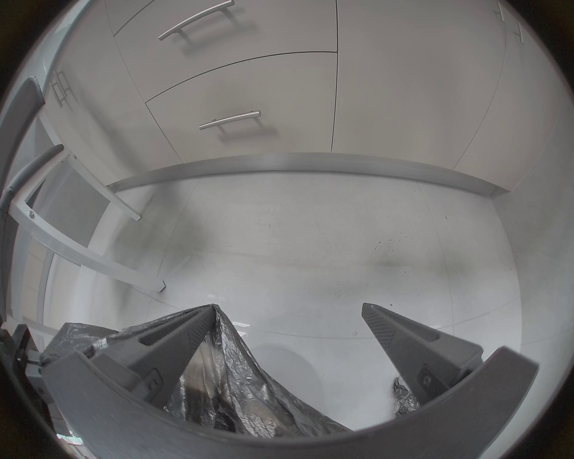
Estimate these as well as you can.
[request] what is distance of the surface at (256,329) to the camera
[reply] 28.5 cm
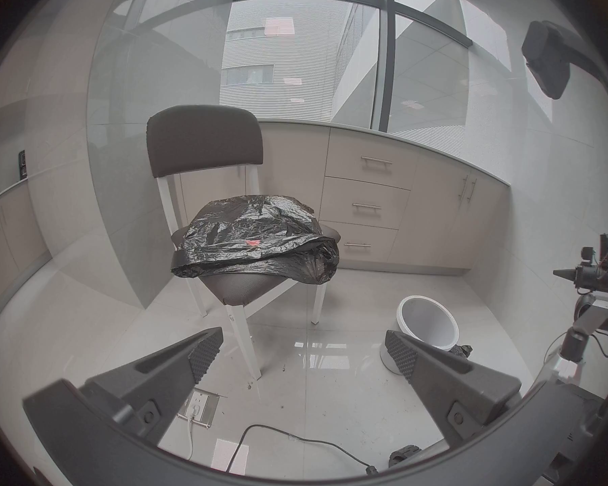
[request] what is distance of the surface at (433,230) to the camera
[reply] 88.9 cm
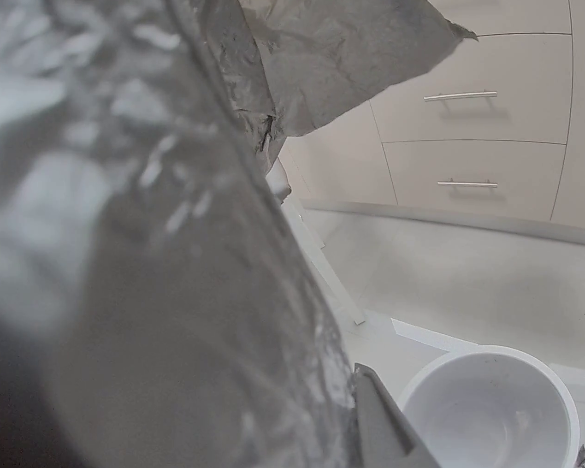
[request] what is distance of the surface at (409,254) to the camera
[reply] 69.1 cm
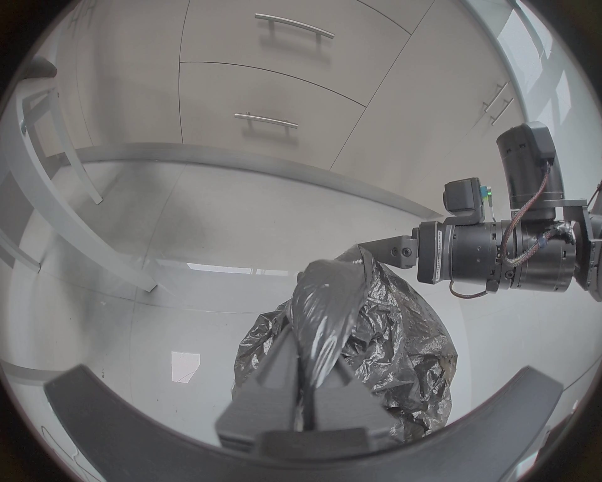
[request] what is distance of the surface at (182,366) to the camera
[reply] 22.1 cm
